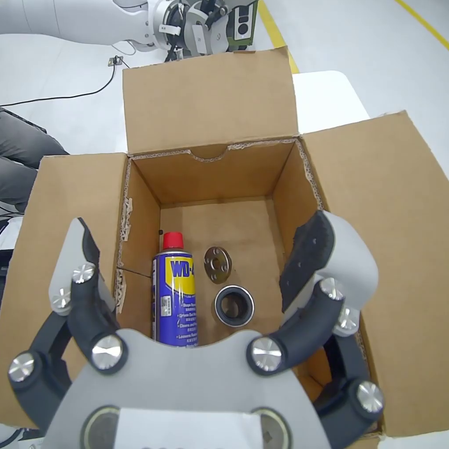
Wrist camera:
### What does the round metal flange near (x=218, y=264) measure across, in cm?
~4.6 cm.

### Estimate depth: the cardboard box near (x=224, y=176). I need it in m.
~0.339 m.

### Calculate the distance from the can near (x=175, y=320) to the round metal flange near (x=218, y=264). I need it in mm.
~110 mm.

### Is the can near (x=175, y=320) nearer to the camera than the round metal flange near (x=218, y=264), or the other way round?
The can.

